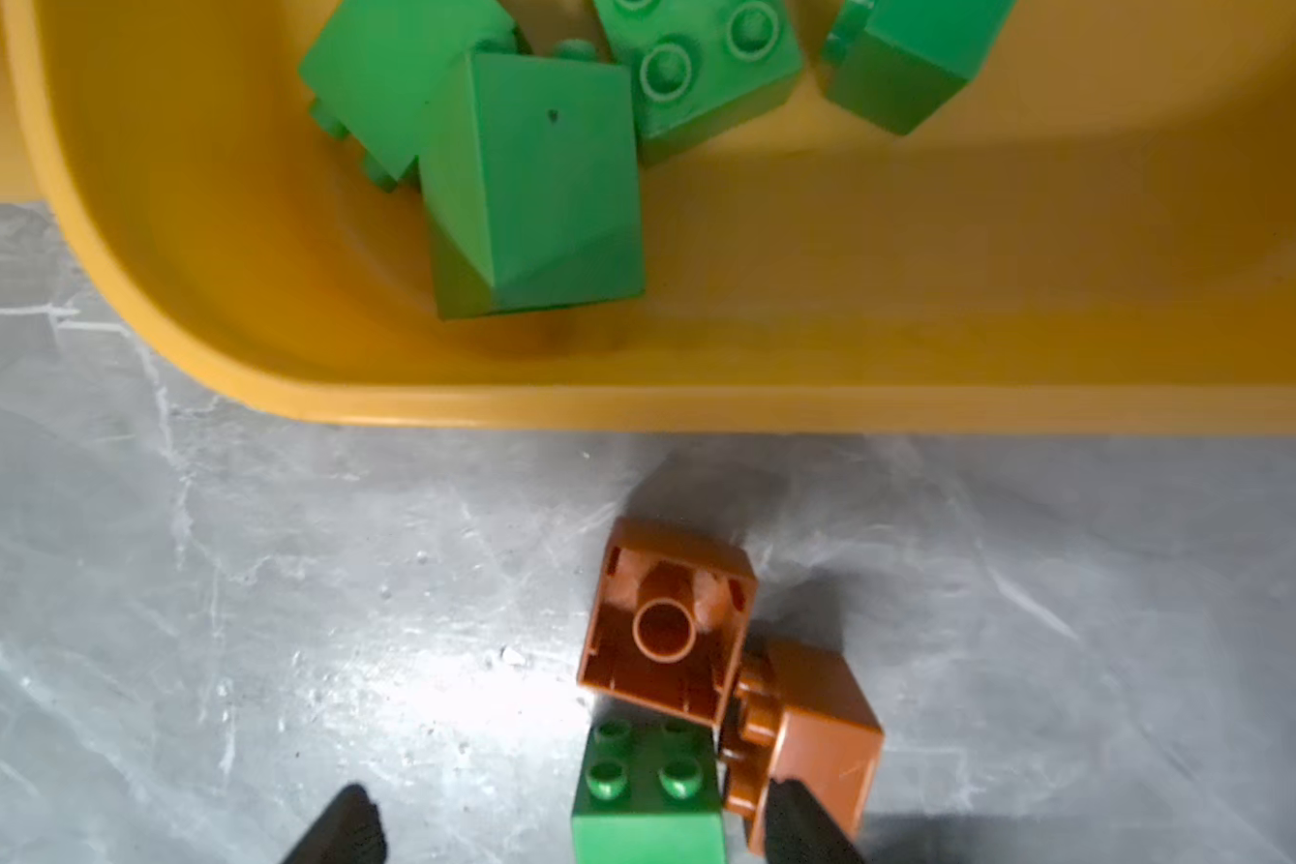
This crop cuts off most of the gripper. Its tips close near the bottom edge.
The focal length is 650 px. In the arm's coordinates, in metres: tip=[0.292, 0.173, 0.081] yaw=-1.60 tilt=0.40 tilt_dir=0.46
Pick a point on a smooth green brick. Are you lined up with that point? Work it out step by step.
Smooth green brick: pixel (648, 805)
Going straight down, the gripper lands at: (595, 666)
Offset right in the picture ≈ 0.011 m
Offset up in the picture ≈ -0.027 m
Picture right, in the arm's axes = (cos(yaw), sin(yaw)) = (cos(-1.60), sin(-1.60)) = (-0.029, -1.000)
Picture up, in the arm's axes = (-sin(yaw), cos(yaw)) = (1.000, -0.029)
Move = offset right × picture right + offset up × picture up = 0.011 × (-0.029, -1.000) + (-0.027) × (1.000, -0.029) = (-0.027, -0.010) m
Goal = tip + move = (0.292, 0.173) + (-0.027, -0.010) = (0.265, 0.163) m
Distance to move = √((-0.027)² + (-0.010)²) = 0.029 m
Lined up (within 0.02 m)? 0.029 ≥ 0.02, so no
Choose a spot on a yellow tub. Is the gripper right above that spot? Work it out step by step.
Yellow tub: pixel (1151, 240)
Going straight down, the gripper lands at: (595, 666)
Offset right in the picture ≈ 0.108 m
Offset up in the picture ≈ 0.082 m
Picture right, in the arm's axes = (cos(yaw), sin(yaw)) = (cos(-1.60), sin(-1.60)) = (-0.029, -1.000)
Picture up, in the arm's axes = (-sin(yaw), cos(yaw)) = (1.000, -0.029)
Move = offset right × picture right + offset up × picture up = 0.108 × (-0.029, -1.000) + 0.082 × (1.000, -0.029) = (0.079, -0.110) m
Goal = tip + move = (0.292, 0.173) + (0.079, -0.110) = (0.371, 0.063) m
Distance to move = √(0.079² + (-0.110)²) = 0.135 m
Lined up (within 0.02 m)? 0.135 ≥ 0.02, so no
